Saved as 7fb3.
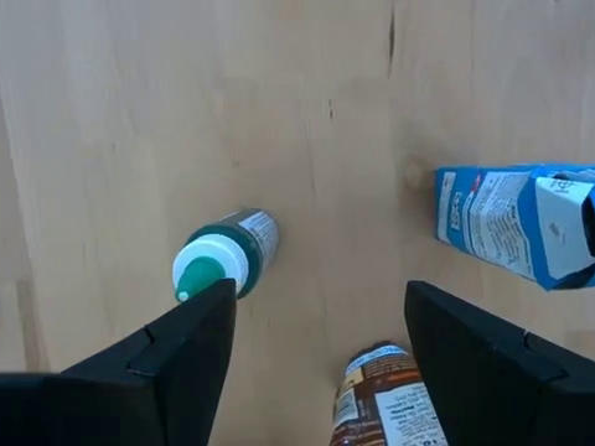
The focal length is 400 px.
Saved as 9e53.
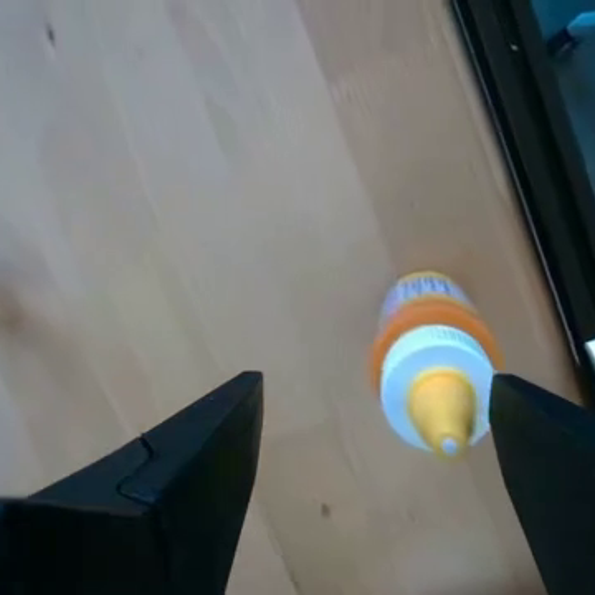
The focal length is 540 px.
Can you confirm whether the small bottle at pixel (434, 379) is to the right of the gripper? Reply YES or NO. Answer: YES.
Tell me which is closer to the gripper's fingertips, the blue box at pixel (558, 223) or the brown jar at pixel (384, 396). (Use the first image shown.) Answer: blue box
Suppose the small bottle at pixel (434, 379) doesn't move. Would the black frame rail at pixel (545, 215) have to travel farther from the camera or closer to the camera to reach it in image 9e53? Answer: closer
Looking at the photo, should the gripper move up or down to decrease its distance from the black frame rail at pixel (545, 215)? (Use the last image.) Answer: up
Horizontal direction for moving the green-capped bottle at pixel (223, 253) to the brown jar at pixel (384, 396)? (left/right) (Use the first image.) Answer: right
